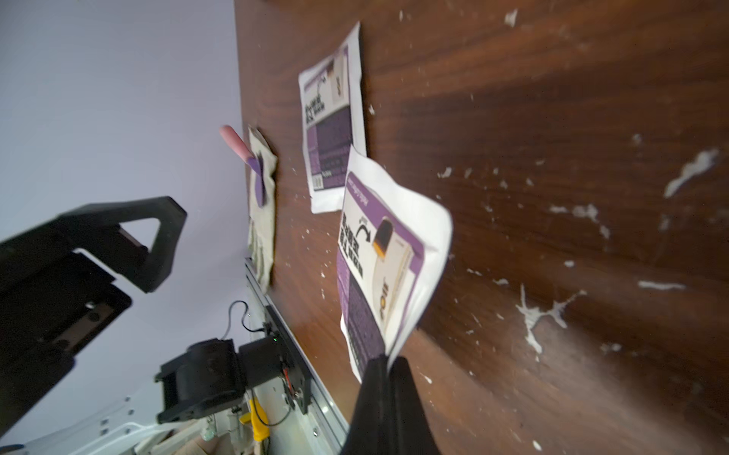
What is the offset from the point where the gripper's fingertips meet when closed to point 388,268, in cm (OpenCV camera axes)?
(0.5, -3.9, -1.1)

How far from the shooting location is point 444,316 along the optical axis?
14.5 centimetres

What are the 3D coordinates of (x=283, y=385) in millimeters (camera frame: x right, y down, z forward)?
(-156, 252, 441)

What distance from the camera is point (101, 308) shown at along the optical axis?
174 millimetres

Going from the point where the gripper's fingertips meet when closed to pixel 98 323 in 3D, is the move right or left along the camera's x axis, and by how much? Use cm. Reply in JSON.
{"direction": "left", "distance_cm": 18.5}

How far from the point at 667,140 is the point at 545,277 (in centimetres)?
5.3

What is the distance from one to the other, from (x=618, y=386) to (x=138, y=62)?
69.7cm

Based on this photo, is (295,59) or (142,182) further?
(142,182)

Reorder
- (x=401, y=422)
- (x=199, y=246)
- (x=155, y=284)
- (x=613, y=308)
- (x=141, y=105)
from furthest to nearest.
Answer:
(x=199, y=246) > (x=141, y=105) > (x=155, y=284) > (x=613, y=308) > (x=401, y=422)

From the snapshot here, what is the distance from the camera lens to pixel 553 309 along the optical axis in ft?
0.330

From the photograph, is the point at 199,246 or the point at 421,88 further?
the point at 199,246

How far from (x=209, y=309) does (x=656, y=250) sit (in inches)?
30.65

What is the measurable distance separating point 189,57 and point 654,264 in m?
0.674

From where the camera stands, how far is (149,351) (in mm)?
598

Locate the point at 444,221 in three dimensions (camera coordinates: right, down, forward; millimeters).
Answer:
(19, -2, 69)

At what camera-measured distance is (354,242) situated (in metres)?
0.113

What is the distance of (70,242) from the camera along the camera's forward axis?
0.164m

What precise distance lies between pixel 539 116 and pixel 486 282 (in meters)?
0.069

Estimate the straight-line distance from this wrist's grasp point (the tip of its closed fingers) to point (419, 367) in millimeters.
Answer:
82

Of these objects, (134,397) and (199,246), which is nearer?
(134,397)

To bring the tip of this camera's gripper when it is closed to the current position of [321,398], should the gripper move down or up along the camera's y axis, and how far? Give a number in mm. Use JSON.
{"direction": "down", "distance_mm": 144}

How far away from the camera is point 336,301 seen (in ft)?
0.816

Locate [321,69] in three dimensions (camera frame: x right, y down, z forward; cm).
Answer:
(-4.5, -12.8, 21.8)

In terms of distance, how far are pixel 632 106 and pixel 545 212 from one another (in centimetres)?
3.9

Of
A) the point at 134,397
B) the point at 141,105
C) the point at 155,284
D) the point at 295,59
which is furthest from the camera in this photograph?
the point at 141,105

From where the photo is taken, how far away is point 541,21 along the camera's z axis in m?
0.094

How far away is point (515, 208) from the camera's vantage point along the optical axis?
0.108 meters
